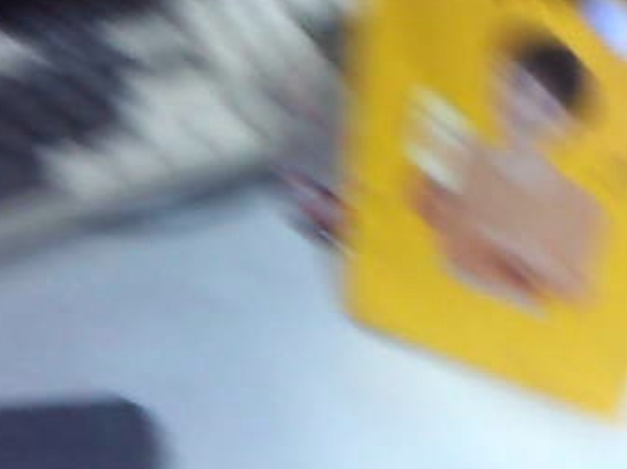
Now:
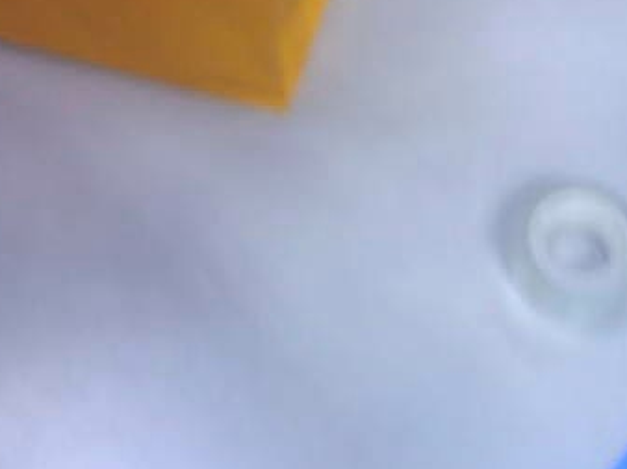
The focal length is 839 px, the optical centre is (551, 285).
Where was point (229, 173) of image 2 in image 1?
out of view
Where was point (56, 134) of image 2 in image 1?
[472, 429]
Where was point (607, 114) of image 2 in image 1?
out of view
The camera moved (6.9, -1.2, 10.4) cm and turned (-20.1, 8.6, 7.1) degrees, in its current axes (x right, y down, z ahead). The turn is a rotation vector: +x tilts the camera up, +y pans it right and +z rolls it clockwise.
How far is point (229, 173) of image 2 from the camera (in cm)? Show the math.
In image 1: out of view, so can't triangulate
Estimated depth ≈ 29.0 cm
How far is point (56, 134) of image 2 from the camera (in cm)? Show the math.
In image 1: (472, 429)
Lens distortion: small
With the camera's turn undone = (472, 429) rotated by (20.1, -8.6, -7.1) degrees = (342, 149)
Parallax in x = 342 − 56 = 286 px
Pixels from centre = 342 − 551 = -209 px
Depth = (focal length × move right − pixels from centre × move ahead) / parallax = (839 × 6.9 − (-209) × 10.4) / 286 = (5789.1 − (-2173.6)) / 286 = 7962.7 / 286 = 27.8 cm
